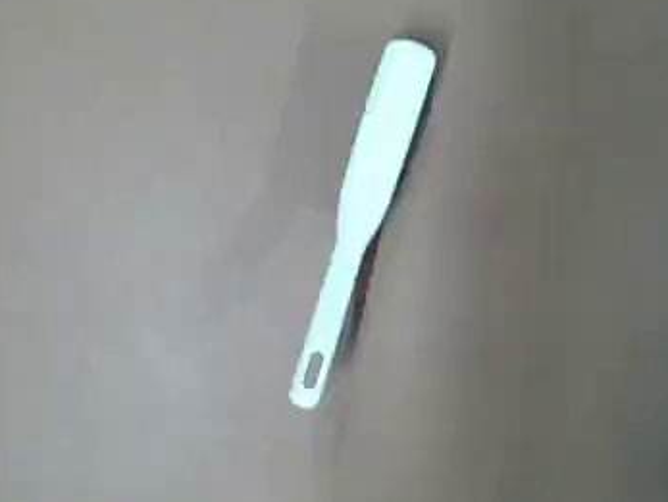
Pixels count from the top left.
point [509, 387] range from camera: 0.62 m
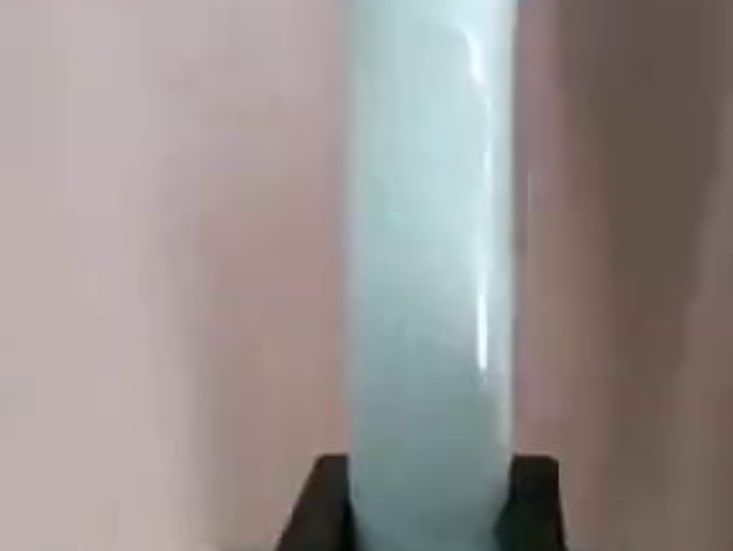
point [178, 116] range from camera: 0.34 m
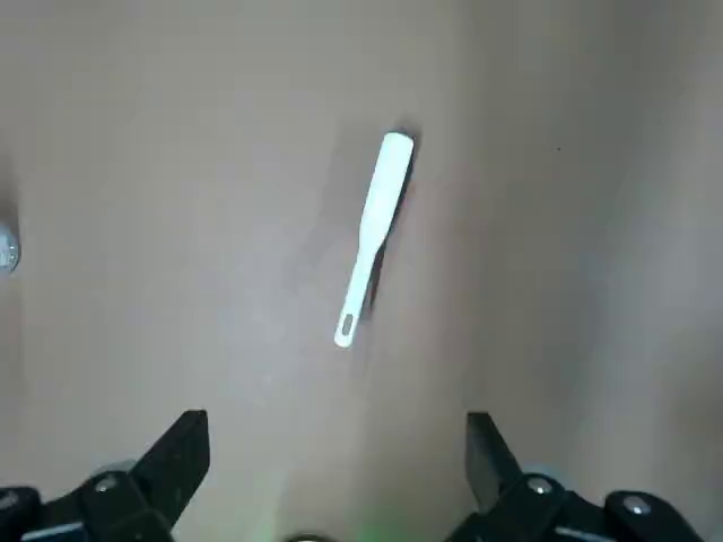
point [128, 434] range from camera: 0.67 m
